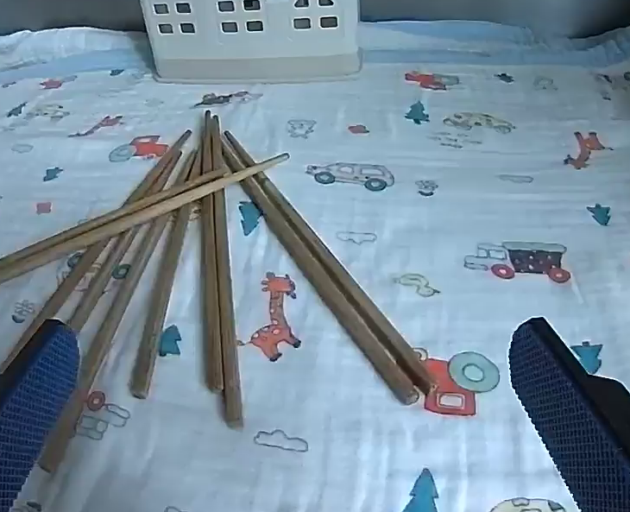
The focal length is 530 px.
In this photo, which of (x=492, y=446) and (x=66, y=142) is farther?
(x=66, y=142)

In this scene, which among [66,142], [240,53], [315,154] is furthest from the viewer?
[240,53]

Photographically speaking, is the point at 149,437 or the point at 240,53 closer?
the point at 149,437

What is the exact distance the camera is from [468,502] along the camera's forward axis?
0.611 ft

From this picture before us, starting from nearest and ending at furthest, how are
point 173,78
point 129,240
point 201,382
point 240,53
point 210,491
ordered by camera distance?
1. point 210,491
2. point 201,382
3. point 129,240
4. point 240,53
5. point 173,78

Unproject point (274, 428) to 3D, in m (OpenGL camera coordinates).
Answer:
(-0.017, -0.074, -0.218)

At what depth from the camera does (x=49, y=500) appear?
19.0 cm

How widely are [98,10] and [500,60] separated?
1.419 ft

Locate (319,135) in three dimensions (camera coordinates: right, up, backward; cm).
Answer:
(0.4, 8.6, -37.4)

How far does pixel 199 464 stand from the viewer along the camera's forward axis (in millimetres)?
206

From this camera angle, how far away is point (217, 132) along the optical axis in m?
0.374

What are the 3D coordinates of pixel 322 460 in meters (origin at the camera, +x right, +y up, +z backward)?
(0.004, -0.084, -0.205)

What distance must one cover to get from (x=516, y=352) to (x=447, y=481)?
10.9 centimetres

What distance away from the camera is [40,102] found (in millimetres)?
455

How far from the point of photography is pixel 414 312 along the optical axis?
10.10 inches

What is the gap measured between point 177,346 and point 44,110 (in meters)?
0.321

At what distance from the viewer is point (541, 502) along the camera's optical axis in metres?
0.180

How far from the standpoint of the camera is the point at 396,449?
0.207m

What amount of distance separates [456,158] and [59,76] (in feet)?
1.365

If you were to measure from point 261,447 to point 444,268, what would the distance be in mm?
131

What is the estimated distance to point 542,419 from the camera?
0.096 m

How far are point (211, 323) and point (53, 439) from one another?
0.315 ft

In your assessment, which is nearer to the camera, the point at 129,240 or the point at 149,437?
the point at 149,437
